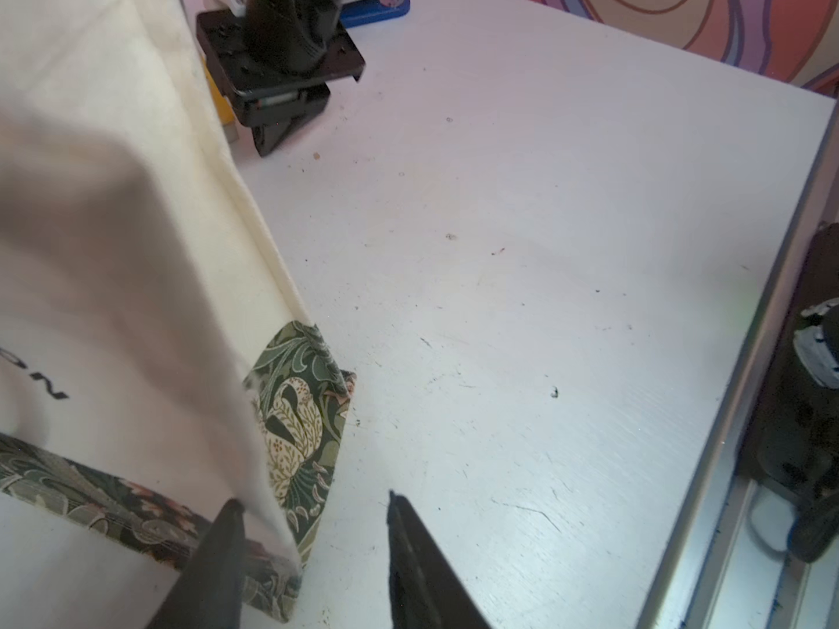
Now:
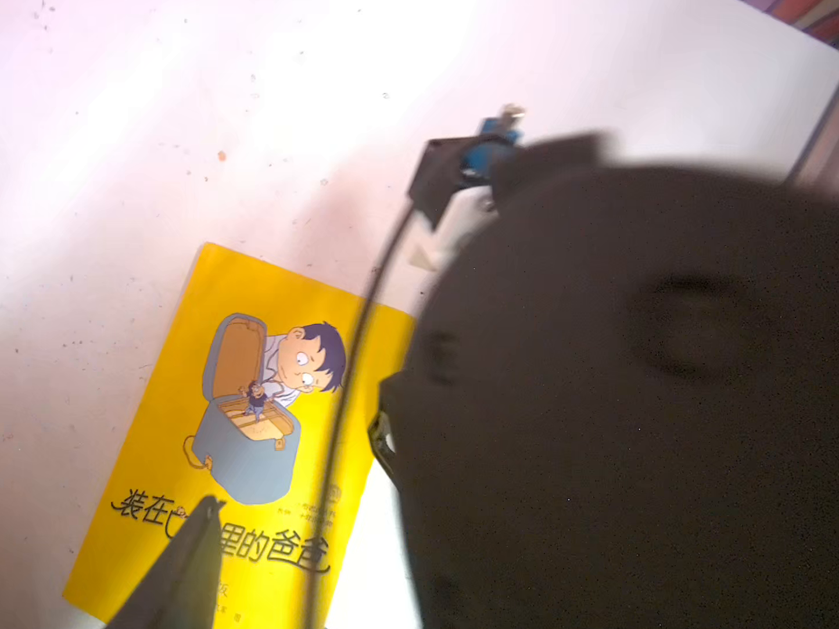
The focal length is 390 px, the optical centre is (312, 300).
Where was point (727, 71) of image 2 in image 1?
[730, 109]
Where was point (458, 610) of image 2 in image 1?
on the gripper
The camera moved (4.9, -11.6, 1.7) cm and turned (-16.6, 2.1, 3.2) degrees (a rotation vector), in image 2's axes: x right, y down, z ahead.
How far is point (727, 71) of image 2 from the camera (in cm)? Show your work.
In image 1: (730, 109)
Lens distortion: small, but non-square pixels can throw off triangulation
Estimated depth ≈ 27.1 cm
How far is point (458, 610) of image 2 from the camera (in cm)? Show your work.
In image 1: it moves with the camera, so can't triangulate
Estimated depth ≈ 6.7 cm
